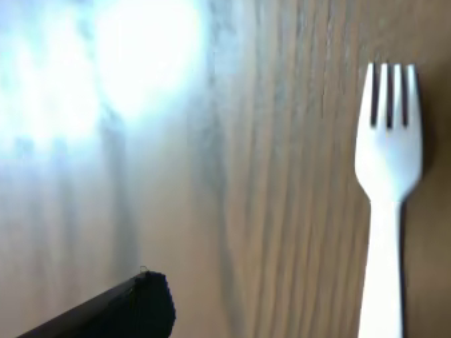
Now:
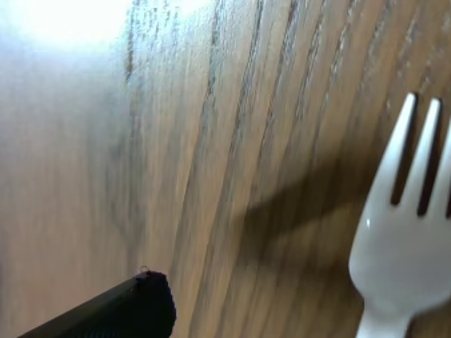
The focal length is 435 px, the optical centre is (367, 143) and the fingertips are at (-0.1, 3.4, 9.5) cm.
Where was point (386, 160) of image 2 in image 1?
[363, 102]
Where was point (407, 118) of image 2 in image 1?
[371, 77]
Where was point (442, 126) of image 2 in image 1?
[391, 77]
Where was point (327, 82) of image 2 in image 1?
[323, 65]
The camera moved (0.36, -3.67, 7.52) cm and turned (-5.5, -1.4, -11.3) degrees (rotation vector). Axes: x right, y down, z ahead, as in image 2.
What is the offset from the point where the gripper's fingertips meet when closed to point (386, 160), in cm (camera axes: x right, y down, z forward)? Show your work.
In image 1: (363, 102)
Lens distortion: small
With the camera's turn undone = (363, 102) rotated by (5.5, 1.4, 11.3) degrees = (386, 61)
Parallax in y = 61 − 160 = -99 px
Pixels from centre = 61 − 143 = -82 px
Depth = (focal length × move down − pixels from centre × move ahead) / parallax = (435 × (-3.67) − (-82) × 7.52) / (-99) = (-1596.45 − (-616.64)) / (-99) = -979.81 / (-99) = 9.9 cm
Right of the camera = (x − centre x) × depth / focal length = (386 − 367) × 9.9 / 435 = 0.4 cm
Down from the camera = (y − centre y) × depth / focal length = (160 − 143) × 9.9 / 435 = 0.4 cm
From the fingertips = (right, down, depth) − fingertips = (0.4, 0.4, 9.9) − (-0.1, 3.4, 9.5) = (0.5, -3.0, 0.4) cm
If I closed now, would that point be between the fingertips? no
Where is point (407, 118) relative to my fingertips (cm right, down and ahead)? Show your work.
In image 1: (371, 77)
Lens distortion: small
With the camera's turn undone = (371, 77) rotated by (5.5, 1.4, 11.3) degrees = (399, 37)
Parallax in y = 37 − 118 = -81 px
Pixels from centre = 37 − 143 = -106 px
Depth = (focal length × move down − pixels from centre × move ahead) / parallax = (435 × (-3.67) − (-106) × 7.52) / (-81) = (-1596.45 − (-797.12)) / (-81) = -799.33 / (-81) = 9.9 cm
Right of the camera = (x − centre x) × depth / focal length = (407 − 367) × 9.9 / 435 = 0.9 cm
Down from the camera = (y − centre y) × depth / focal length = (118 − 143) × 9.9 / 435 = -0.6 cm
From the fingertips = (right, down, depth) − fingertips = (0.9, -0.6, 9.9) − (-0.1, 3.4, 9.5) = (1.0, -4.0, 0.4) cm
If I closed now, would that point be between the fingertips? no
